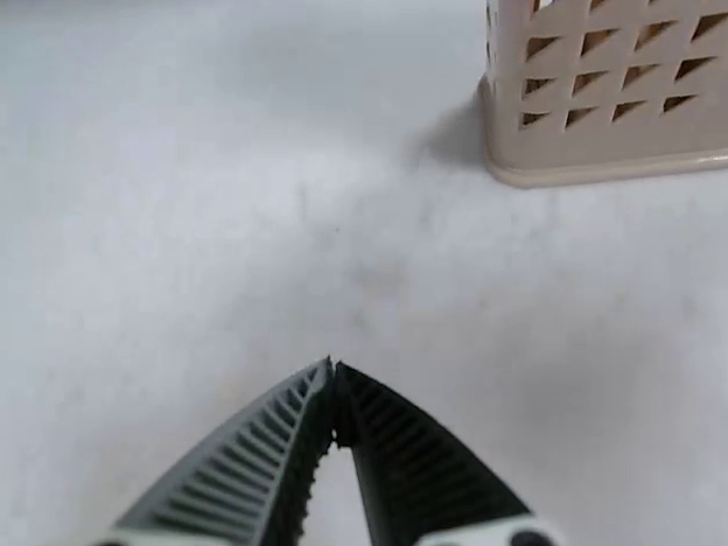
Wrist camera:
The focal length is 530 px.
The surface at column 209, row 49 lies at roughly 24.7 cm from the camera.
The camera sees the surface at column 97, row 310 at a depth of 19.4 cm.
The straight-line distance between the surface at column 517, row 334 and the surface at column 97, row 310 is 14.9 cm.
distance from the surface at column 209, row 49 to the surface at column 630, row 406 is roughly 22.6 cm
In camera coordinates, the surface at column 630, row 406 has a depth of 15.5 cm.
The surface at column 617, row 343 has a depth from the camera of 16.3 cm.
Straight-line distance, the surface at column 174, row 405 to the surface at column 617, row 343: 14.1 cm.
The camera sees the surface at column 517, row 334 at a depth of 16.8 cm.
